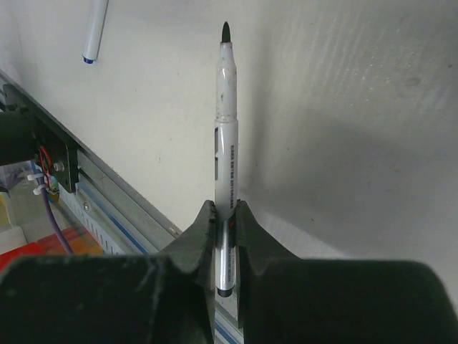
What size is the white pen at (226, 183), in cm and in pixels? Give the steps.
True span ≈ 12.5 cm
Edges: (226, 22), (226, 296)
Apparent span = 296 − 22 = 274 px
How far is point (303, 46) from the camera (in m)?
0.113
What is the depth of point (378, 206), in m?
0.110
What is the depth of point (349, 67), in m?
0.104
